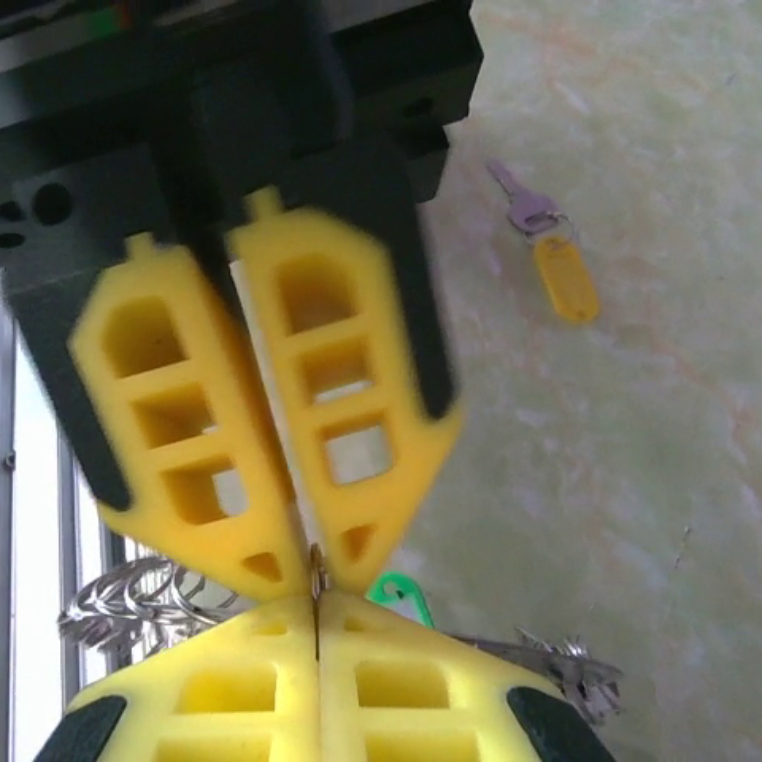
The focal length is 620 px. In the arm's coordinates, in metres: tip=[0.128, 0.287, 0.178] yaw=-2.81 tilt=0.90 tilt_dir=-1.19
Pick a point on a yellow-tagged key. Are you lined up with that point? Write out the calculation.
Yellow-tagged key: at (556, 253)
Spot straight below the gripper: (345, 666)
Offset right in the image ≈ 0.114 m
Offset up in the image ≈ 0.184 m
Image right, in the arm's axes = (cos(yaw), sin(yaw)) = (cos(-2.81), sin(-2.81)) = (-0.946, -0.326)
Image up, in the arm's axes = (-sin(yaw), cos(yaw)) = (0.326, -0.946)
Move = offset right × image right + offset up × image up = 0.114 × (-0.946, -0.326) + 0.184 × (0.326, -0.946) = (-0.048, -0.211) m
New position = tip + move = (0.128, 0.287) + (-0.048, -0.211) = (0.080, 0.076) m
Distance to move = √((-0.048)² + (-0.211)²) = 0.216 m
Lined up (within 0.02 m)? 0.216 ≥ 0.02, so no
